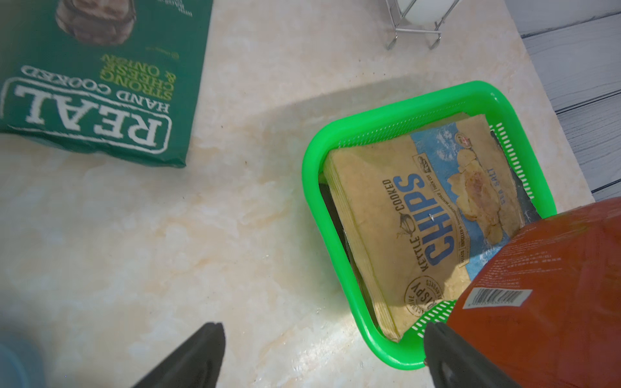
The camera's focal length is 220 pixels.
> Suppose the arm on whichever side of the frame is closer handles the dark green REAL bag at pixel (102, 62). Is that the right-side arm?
no
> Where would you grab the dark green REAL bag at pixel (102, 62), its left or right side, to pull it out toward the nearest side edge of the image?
left
